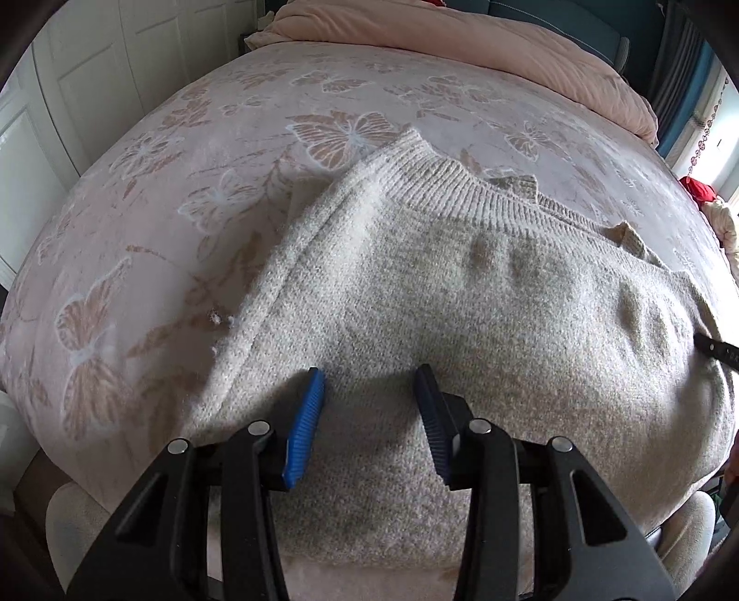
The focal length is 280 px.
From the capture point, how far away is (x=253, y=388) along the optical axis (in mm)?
107

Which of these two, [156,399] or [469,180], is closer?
[156,399]

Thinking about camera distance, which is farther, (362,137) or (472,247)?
(362,137)

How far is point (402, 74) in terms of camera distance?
0.41 meters

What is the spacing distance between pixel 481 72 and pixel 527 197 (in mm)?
651

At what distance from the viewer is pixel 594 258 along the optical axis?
15.6cm

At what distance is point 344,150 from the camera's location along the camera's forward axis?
24.2 cm

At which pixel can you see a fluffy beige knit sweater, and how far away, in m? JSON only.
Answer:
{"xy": [462, 301], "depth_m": 0.139}

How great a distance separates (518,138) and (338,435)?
16.32 inches

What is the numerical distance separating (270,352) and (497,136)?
14.58 inches

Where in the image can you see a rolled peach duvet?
(508, 41)

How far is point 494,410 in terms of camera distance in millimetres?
113

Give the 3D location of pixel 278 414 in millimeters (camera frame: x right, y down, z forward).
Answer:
(-29, 37, 85)

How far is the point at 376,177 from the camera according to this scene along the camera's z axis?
169mm

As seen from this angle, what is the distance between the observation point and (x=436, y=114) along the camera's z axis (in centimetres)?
31.1

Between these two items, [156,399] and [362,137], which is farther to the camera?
[362,137]

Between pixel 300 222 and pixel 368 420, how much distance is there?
10.1cm

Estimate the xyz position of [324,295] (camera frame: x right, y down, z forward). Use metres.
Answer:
(-0.021, -0.003, 0.132)

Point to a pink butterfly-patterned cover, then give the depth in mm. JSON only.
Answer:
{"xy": [230, 208], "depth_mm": 190}

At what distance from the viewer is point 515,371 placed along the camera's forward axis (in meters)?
0.12
